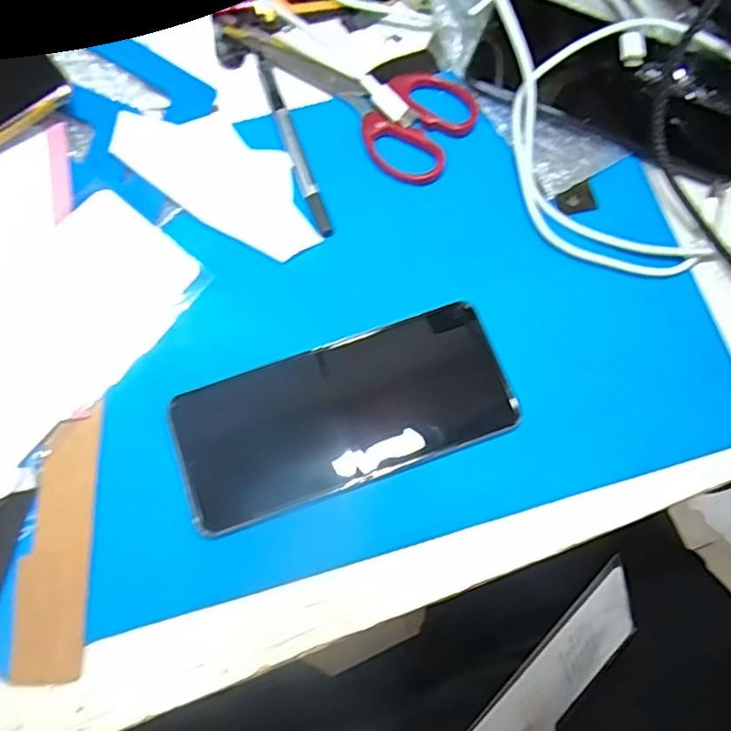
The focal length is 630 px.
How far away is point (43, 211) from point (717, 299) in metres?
0.360

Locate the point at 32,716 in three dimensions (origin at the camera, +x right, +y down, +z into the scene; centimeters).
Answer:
(-14.8, 15.6, 27.8)

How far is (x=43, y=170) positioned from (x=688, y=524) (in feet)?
3.527

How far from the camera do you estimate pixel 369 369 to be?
0.324 meters

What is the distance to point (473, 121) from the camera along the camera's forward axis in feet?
1.178

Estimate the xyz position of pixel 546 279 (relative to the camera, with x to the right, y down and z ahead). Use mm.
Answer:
(97, -46, 336)

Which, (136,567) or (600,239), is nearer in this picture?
(136,567)

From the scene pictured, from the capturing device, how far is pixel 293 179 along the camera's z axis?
34.8 centimetres

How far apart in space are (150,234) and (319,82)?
136mm

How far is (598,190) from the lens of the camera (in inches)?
13.82

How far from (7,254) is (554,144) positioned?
0.966 ft

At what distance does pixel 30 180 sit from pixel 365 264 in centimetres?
17.4

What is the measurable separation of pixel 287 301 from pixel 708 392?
8.78 inches

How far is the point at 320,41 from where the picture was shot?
0.379 m

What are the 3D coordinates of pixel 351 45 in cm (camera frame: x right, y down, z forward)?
(-0.9, -19.4, 37.9)

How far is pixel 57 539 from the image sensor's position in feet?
0.962

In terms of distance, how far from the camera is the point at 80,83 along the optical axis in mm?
335

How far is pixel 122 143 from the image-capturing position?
335 millimetres

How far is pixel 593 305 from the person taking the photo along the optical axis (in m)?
0.334

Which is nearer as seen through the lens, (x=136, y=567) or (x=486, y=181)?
(x=136, y=567)

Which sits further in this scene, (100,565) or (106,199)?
(106,199)
